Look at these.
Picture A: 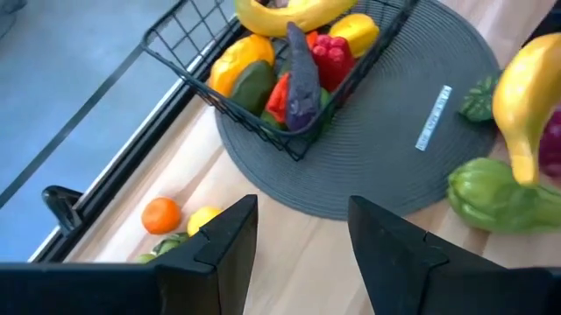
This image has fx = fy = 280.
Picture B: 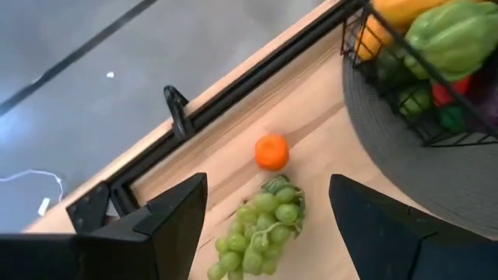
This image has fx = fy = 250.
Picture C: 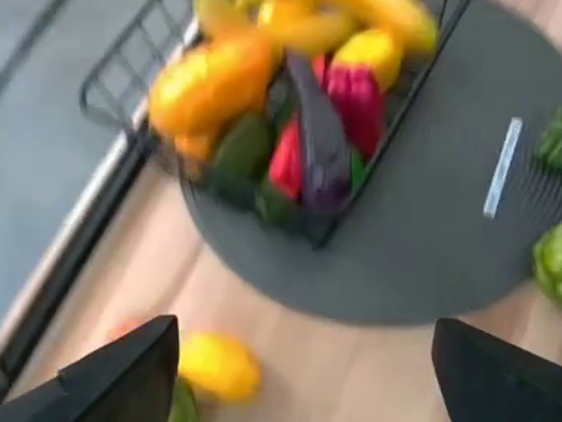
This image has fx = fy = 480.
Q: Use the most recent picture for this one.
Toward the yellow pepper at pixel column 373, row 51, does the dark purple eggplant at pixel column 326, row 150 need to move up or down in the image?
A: up
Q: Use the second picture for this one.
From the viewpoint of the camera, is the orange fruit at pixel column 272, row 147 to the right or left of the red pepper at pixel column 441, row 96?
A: left
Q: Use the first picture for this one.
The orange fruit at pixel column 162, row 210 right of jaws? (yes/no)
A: no
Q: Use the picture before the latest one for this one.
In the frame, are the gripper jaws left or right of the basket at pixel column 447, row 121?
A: left
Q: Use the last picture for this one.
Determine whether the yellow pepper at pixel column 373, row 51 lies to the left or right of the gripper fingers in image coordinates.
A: right
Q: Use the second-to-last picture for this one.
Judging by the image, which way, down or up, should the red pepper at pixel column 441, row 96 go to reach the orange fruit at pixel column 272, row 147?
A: down
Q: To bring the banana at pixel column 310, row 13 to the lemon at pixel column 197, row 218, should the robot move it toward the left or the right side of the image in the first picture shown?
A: left
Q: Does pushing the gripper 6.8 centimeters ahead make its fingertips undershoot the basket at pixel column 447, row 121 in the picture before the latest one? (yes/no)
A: yes
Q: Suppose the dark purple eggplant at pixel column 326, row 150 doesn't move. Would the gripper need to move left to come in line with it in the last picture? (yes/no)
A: no
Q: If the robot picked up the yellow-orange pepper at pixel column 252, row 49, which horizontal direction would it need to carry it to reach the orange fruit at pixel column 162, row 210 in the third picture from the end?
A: left
